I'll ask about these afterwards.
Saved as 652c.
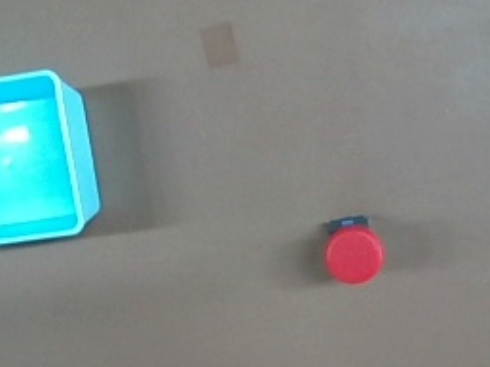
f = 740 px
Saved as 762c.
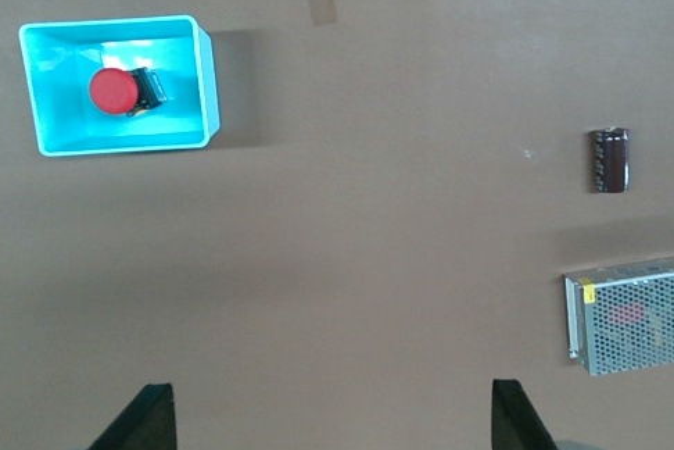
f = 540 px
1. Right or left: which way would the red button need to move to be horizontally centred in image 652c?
left
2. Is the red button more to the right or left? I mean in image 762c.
left
